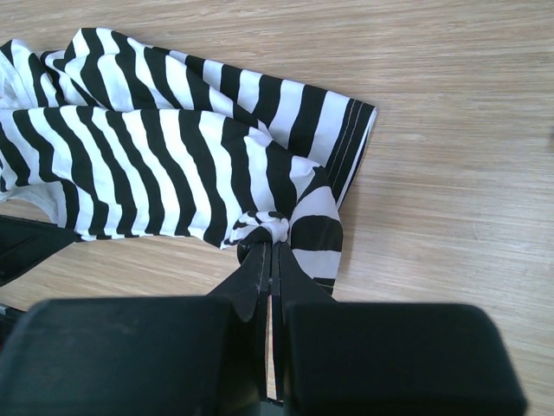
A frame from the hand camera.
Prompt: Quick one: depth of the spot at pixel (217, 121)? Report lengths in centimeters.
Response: It's 25 centimeters away.

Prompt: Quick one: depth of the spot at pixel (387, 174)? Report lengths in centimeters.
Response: It's 25 centimeters away.

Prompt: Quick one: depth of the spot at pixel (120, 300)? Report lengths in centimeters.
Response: It's 3 centimeters away.

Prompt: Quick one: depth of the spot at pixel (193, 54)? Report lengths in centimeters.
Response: It's 30 centimeters away.

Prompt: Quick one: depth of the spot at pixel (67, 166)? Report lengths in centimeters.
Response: It's 34 centimeters away.

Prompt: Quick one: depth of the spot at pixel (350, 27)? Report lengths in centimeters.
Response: It's 24 centimeters away.

